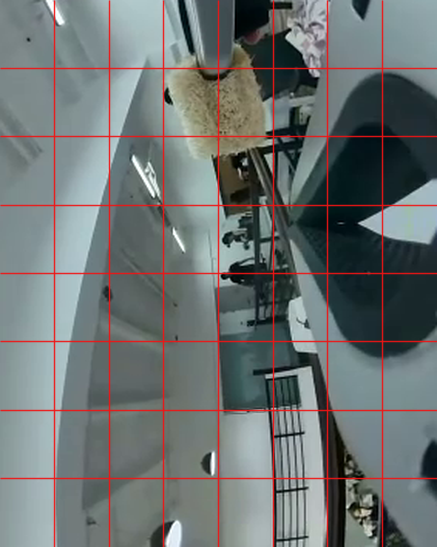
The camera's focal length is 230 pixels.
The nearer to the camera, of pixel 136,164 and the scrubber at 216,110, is the scrubber at 216,110.
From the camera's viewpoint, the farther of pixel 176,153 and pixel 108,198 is pixel 176,153.
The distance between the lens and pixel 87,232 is 135 cm.
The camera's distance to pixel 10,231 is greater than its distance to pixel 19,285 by 24 cm.
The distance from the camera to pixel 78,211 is 146 cm.
